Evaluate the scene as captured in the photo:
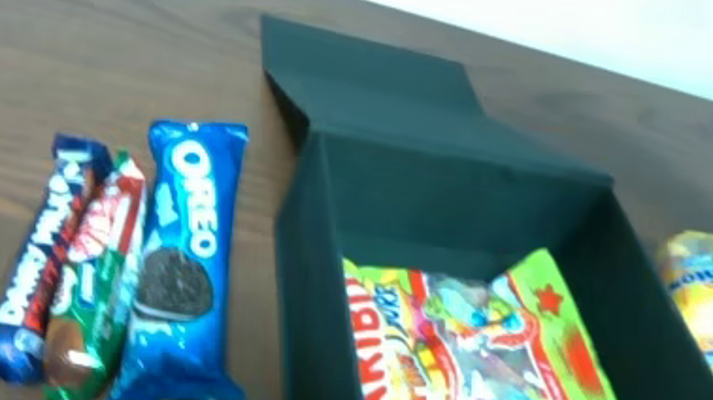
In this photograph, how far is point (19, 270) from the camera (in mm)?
265

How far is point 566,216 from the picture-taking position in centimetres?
40.5

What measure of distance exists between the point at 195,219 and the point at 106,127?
12.3 cm

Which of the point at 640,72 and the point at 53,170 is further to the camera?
the point at 640,72

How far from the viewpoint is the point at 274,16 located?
1.796 ft

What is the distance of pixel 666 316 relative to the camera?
1.083 feet

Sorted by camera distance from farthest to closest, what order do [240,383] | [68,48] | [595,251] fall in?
[68,48] → [595,251] → [240,383]

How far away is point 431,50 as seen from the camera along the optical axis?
60.6 centimetres

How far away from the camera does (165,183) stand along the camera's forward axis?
1.059 ft

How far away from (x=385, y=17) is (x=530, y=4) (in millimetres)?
167

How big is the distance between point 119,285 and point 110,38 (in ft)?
0.777

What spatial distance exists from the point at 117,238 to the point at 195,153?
0.069 m

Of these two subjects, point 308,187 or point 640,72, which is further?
point 640,72

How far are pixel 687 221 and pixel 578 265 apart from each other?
21.6 centimetres

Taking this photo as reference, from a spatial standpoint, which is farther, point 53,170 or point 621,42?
point 621,42

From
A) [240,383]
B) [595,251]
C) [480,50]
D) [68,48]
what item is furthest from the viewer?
[480,50]

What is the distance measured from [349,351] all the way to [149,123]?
0.237 m

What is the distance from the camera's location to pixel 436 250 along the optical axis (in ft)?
1.332

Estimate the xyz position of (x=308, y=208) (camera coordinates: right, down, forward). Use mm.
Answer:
(-25, 5, 314)

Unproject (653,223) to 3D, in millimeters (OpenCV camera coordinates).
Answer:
(255, 21, 531)

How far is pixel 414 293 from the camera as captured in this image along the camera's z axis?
354mm

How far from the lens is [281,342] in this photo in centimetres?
31.9

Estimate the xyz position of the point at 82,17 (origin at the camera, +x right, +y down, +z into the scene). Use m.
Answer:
(-0.202, -0.134, 0.449)
